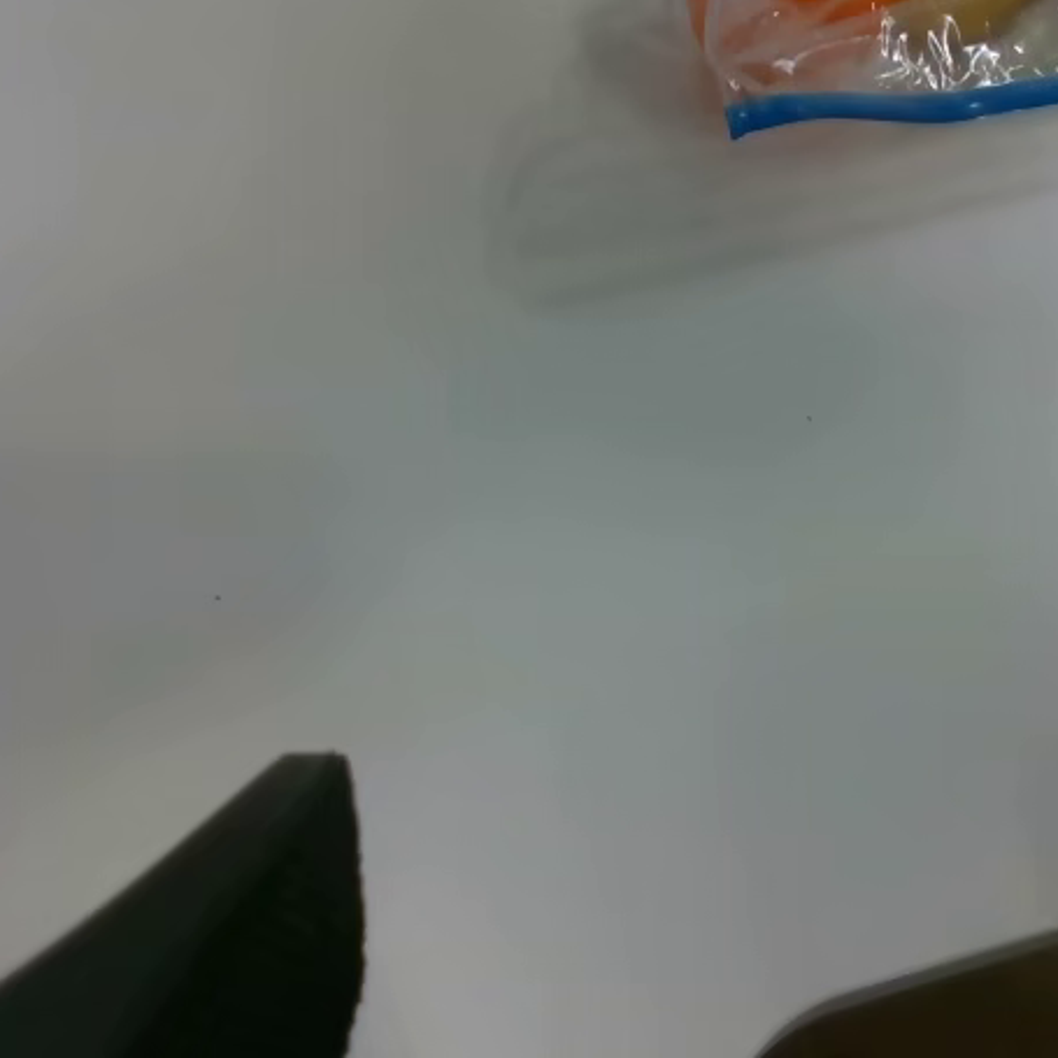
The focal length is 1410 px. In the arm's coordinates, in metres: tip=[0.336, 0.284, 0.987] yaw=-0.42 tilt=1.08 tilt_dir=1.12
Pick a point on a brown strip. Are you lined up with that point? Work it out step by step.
Brown strip: at (942, 1001)
Spot straight below the gripper: below the picture
Gap right in the picture: about 0.074 m
Gap up in the picture: about 0.075 m
Picture right, in the arm's axes = (cos(yaw), sin(yaw)) = (cos(-0.42), sin(-0.42)) = (0.913, -0.408)
Picture up, in the arm's axes = (-sin(yaw), cos(yaw)) = (0.408, 0.913)
Move = gap right * picture right + gap up * picture up = 0.074 * (0.913, -0.408) + 0.075 * (0.408, 0.913) = (0.098, 0.038) m
Target = tip + move = (0.336, 0.284) + (0.098, 0.038) = (0.434, 0.322) m
Length of the move = sqrt(0.098^2 + 0.038^2) = 0.105 m
Lined up (within 0.02 m)? 0.105 >= 0.02, so no
